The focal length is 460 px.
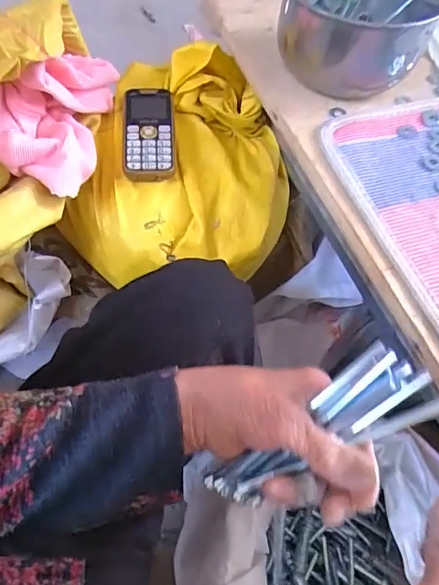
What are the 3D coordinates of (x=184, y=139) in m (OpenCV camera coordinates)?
(-0.042, -0.184, 0.548)

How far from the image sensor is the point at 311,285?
0.589 metres

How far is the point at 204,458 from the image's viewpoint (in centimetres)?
74.8

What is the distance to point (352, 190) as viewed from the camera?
44.2cm

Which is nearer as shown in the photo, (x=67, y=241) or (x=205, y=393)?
(x=205, y=393)

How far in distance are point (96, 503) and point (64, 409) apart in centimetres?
7.2

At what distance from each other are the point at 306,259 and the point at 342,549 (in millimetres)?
334

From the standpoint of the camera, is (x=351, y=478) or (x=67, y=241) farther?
(x=67, y=241)

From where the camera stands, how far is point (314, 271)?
0.596 m

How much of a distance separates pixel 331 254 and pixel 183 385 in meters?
0.344

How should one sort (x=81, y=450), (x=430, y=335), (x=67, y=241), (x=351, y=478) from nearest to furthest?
(x=351, y=478) → (x=81, y=450) → (x=430, y=335) → (x=67, y=241)

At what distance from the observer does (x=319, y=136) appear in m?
0.478

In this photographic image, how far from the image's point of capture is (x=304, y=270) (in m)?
0.603

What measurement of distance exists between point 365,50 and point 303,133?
107 mm

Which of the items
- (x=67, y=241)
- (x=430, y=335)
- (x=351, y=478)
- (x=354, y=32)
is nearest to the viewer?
(x=351, y=478)

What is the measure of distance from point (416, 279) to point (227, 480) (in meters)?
0.222

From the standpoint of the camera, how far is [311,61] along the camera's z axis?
521 millimetres

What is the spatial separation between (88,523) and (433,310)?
30.9 cm

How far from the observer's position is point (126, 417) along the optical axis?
0.307 metres

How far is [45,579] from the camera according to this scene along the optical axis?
31.9 centimetres

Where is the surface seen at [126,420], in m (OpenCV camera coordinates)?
(-0.063, 0.086, 0.307)

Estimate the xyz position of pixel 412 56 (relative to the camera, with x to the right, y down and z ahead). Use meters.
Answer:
(0.200, -0.247, 0.492)

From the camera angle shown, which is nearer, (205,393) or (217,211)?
(205,393)
